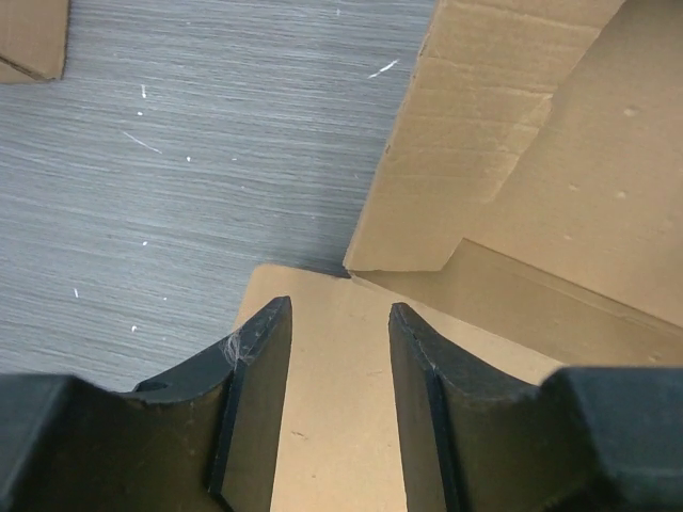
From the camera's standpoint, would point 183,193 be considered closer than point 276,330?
No

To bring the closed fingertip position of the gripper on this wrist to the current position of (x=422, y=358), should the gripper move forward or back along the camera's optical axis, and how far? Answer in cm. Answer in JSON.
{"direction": "back", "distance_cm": 5.7}

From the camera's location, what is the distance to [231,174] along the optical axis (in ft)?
1.02

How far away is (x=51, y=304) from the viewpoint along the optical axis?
0.33 m

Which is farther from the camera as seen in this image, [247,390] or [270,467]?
[270,467]

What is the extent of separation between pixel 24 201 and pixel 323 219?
0.811 feet

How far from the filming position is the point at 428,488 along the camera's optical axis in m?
0.08

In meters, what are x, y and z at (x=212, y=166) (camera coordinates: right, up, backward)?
(-0.097, 0.069, -0.314)

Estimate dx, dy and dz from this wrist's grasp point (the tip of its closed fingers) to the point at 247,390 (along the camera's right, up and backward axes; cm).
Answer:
(-1.7, -1.0, 6.6)

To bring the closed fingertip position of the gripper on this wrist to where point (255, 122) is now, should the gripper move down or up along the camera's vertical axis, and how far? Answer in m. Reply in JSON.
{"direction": "up", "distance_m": 0.118}

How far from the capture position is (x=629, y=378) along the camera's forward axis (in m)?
0.04

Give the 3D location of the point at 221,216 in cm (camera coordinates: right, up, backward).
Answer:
(-9.0, 3.1, -31.2)

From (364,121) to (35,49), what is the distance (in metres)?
0.25

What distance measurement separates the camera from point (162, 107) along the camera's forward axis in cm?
32.1

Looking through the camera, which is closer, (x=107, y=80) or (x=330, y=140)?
(x=330, y=140)

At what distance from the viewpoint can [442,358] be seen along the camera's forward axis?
92mm

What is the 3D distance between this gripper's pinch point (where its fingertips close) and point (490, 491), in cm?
9.6

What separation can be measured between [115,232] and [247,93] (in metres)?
0.15

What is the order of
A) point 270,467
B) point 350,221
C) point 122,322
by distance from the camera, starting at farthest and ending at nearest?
1. point 122,322
2. point 350,221
3. point 270,467

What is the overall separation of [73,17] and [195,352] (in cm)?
28.7

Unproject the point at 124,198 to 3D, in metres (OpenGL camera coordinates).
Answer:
(-0.169, 0.046, -0.323)

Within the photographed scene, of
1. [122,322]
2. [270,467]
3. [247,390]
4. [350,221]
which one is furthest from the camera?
[122,322]

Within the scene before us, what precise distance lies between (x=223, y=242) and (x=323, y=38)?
16.8 cm

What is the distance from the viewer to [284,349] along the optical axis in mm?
136

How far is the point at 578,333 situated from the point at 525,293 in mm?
37

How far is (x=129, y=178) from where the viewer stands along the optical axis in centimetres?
32.3

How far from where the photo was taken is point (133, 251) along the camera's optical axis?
32.0cm
